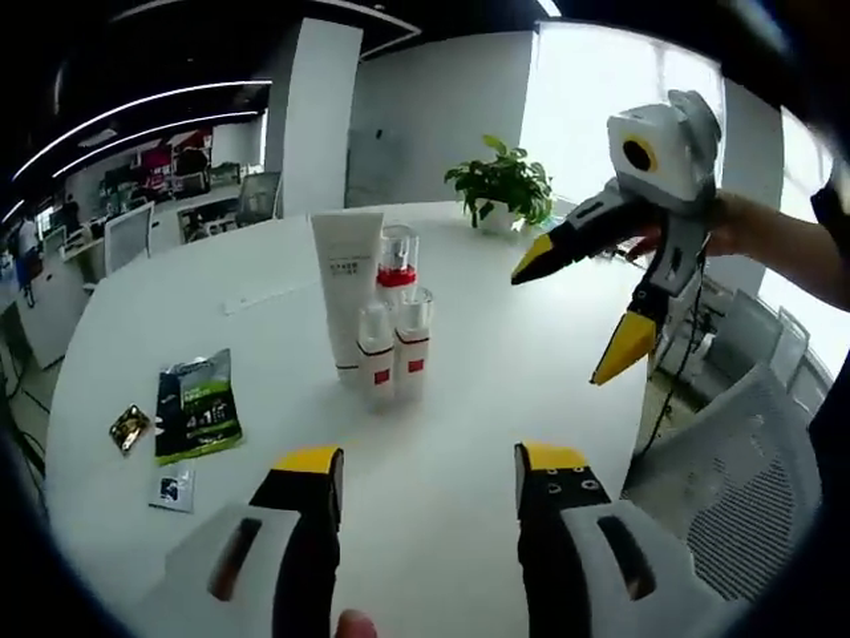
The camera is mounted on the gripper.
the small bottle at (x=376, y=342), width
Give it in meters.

0.03 m.

